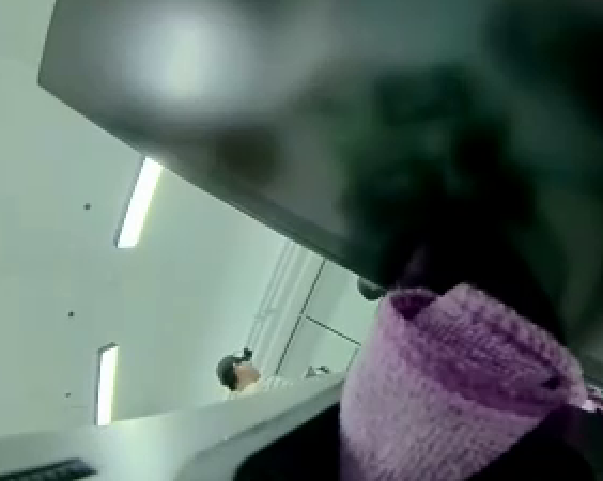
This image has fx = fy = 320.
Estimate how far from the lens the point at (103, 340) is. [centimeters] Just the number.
353.0
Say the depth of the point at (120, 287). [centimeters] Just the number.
343.1
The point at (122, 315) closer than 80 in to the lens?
no
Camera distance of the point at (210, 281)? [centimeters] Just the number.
411.3
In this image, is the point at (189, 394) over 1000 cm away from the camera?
no
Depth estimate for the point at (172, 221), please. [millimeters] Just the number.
3603
